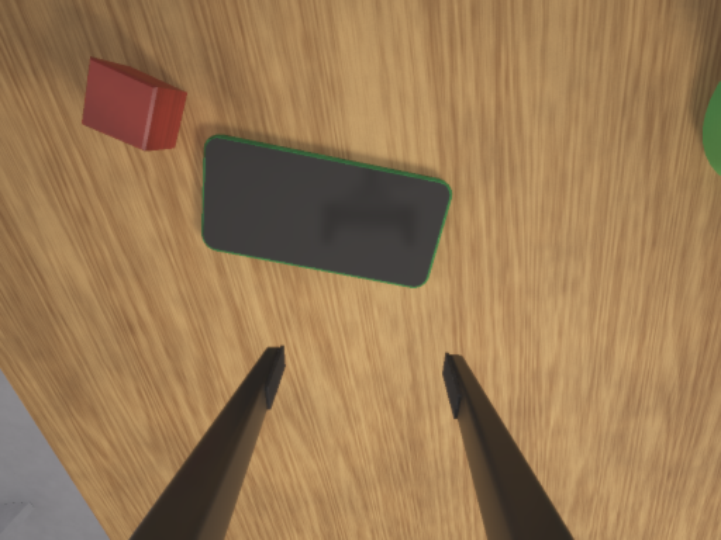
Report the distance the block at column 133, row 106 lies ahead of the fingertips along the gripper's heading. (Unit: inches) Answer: About 2.8 in
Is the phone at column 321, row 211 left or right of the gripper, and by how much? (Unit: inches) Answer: Left: 1.2 in
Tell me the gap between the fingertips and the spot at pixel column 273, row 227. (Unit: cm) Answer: About 11.7 cm
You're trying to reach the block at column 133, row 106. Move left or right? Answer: Left
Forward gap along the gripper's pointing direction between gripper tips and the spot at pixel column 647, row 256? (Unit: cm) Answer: About 10.2 cm
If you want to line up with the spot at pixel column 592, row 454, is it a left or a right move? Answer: Right
